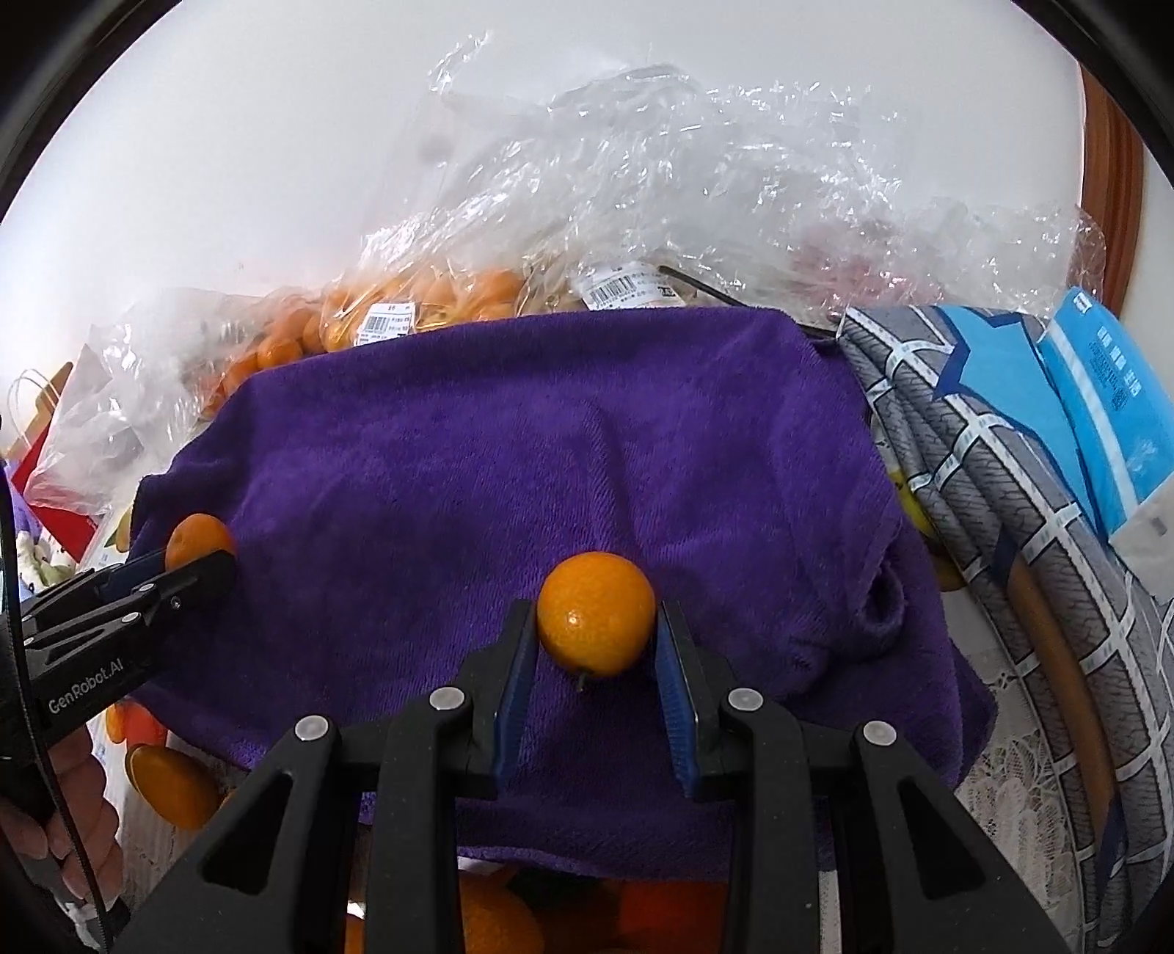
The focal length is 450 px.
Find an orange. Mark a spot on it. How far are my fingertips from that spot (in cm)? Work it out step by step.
Where the fingertips would meet: pixel (599, 623), depth ≈ 12.9 cm
Orange: pixel (596, 604), depth ≈ 10.9 cm
Ahead = object depth − fingertip depth = 10.9 − 12.9 = -2.0 cm
Right of the fingertips ≈ -0.1 cm
Down from the fingertips ≈ -1.1 cm
Total distance = √(ahead² + right² + down²) = √((-2.0)² + (-0.1)² + (-1.1)²) = 2.3 cm
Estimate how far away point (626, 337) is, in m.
0.206
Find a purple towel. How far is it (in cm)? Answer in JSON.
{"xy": [401, 488], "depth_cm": 18.7}
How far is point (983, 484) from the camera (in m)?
0.108
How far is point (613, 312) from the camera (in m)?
0.204
